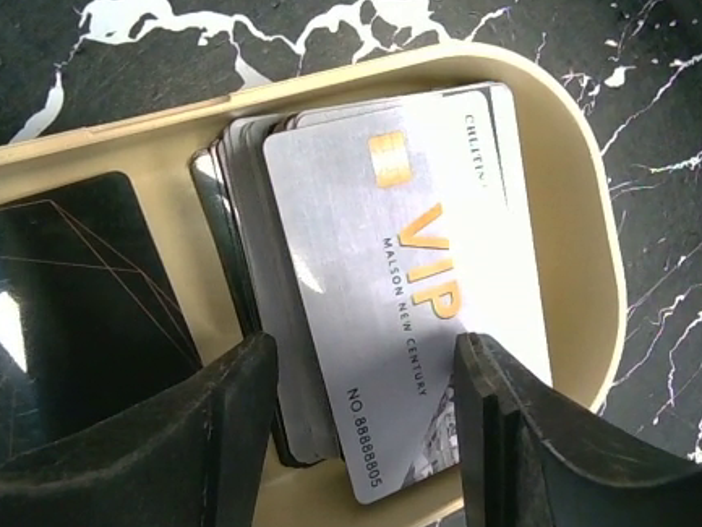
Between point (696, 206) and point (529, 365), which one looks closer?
point (529, 365)

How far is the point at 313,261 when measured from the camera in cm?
13.6

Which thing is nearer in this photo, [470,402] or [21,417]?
[470,402]

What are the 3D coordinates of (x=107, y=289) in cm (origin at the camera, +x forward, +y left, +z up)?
(14.8, 5.5, -0.6)

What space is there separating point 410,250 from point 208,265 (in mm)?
50

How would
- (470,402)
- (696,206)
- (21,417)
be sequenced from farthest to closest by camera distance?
1. (696,206)
2. (21,417)
3. (470,402)

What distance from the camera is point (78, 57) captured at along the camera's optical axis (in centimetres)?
15.0

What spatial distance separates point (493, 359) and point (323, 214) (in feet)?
0.152

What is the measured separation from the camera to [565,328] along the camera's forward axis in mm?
165

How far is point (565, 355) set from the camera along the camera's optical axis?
0.540 feet

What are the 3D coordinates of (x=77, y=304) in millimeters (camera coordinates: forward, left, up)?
(146, 61, -9)

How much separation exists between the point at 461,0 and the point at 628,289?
0.359 ft

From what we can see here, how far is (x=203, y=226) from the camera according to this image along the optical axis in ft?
0.513

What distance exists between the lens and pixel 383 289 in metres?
0.141

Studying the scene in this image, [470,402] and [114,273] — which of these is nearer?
[470,402]

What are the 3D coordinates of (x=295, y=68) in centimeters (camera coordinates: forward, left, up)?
(16.6, 1.4, 5.0)

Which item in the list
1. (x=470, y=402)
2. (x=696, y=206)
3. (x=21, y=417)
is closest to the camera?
(x=470, y=402)

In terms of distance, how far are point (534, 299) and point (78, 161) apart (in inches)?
4.29

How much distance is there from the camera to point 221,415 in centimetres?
9.6

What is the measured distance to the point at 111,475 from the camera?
65 millimetres

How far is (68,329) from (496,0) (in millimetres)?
144

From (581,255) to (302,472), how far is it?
92 mm

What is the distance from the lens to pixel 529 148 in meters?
0.155
